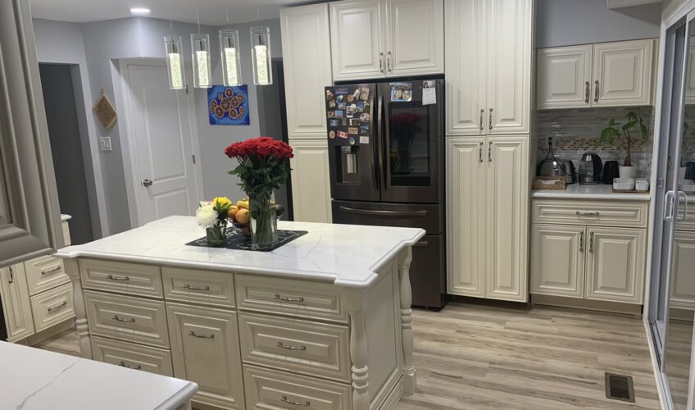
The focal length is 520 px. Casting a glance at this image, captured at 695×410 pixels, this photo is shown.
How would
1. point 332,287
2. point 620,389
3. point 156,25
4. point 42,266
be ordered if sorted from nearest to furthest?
point 332,287 → point 620,389 → point 42,266 → point 156,25

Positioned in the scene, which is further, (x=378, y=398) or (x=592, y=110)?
(x=592, y=110)

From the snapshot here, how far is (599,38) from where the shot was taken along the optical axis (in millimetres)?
3721

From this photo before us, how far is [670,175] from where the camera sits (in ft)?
9.69

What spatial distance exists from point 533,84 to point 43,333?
13.1ft

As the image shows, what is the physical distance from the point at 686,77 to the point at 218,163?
13.8 ft

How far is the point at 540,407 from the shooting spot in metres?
2.71

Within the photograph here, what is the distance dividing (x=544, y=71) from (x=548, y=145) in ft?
2.20

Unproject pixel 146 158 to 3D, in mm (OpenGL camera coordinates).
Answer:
(-1928, 444, -5016)

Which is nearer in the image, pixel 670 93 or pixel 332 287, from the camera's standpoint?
pixel 332 287

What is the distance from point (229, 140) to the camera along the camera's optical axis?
5.35 meters

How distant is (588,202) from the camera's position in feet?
12.2

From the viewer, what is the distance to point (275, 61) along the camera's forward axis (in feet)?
17.6

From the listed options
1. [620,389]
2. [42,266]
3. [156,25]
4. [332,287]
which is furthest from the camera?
[156,25]

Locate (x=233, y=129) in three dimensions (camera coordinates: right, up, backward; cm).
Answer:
(-115, 76, -528)

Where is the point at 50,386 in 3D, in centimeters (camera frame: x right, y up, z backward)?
(-79, -48, -138)

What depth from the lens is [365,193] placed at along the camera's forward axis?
4.04 meters

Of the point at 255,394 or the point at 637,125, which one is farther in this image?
the point at 637,125

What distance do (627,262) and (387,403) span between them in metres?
2.12

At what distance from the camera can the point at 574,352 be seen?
130 inches

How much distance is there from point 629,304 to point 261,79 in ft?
9.91

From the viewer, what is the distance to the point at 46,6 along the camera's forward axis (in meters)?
3.97

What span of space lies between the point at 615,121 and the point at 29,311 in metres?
4.51
